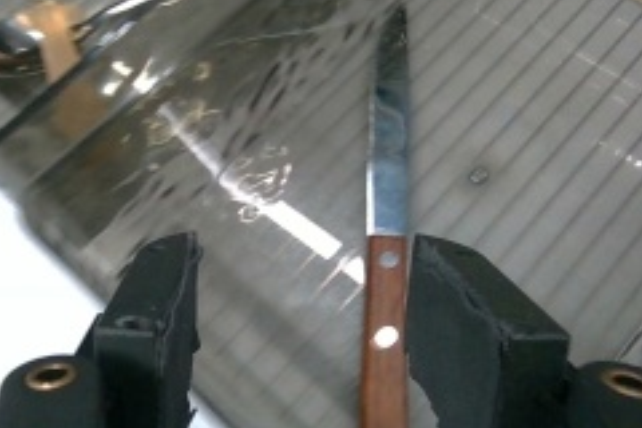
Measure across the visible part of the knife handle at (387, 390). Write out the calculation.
Real size ≈ 1.4 cm
Edge pixels: (362, 390), (405, 390)
Size in pixels = 405 − 362 = 43 px
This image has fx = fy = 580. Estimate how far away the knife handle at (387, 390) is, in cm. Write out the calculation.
Distance = focal length × real size / size in pixels = 580 × 1.4 / 43 = 18.9 cm
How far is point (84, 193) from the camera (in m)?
0.165
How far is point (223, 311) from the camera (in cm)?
21.2
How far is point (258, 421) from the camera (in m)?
0.198
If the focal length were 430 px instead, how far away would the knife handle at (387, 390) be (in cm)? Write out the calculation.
Distance = focal length × real size / size in pixels = 430 × 1.4 / 43 = 14.0 cm
